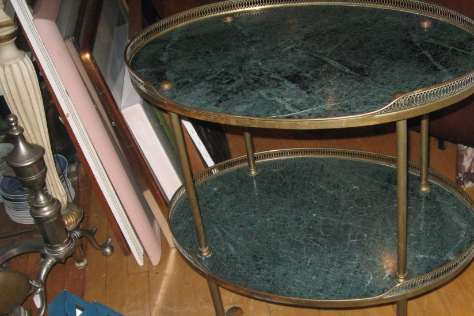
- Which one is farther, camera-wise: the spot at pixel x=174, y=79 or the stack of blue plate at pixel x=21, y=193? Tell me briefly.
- The stack of blue plate at pixel x=21, y=193 is more distant.
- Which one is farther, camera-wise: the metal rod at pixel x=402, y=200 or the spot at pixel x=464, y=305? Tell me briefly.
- The spot at pixel x=464, y=305 is more distant.
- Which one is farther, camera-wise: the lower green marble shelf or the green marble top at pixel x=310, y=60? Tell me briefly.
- The lower green marble shelf is more distant.
